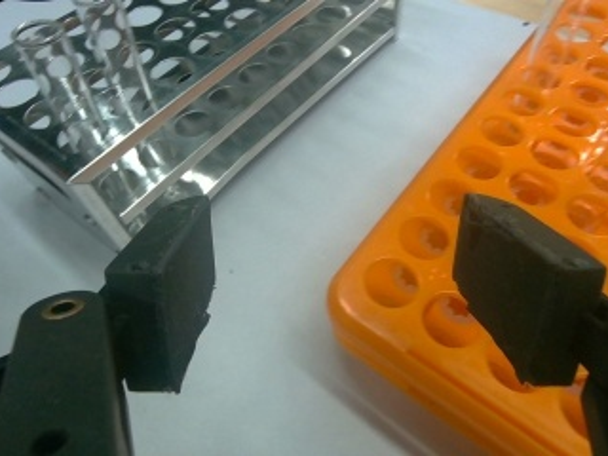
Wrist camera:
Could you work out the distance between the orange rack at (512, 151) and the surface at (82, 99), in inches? 6.6 inches or so.
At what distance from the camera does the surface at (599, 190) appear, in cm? The surface at (599, 190) sits about 15.6 centimeters away.
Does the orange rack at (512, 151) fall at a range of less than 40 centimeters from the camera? Yes.
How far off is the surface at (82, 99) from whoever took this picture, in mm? It's 148 millimeters away.
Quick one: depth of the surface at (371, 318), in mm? Somewhere near 134 millimeters.
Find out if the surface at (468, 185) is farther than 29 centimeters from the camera No.
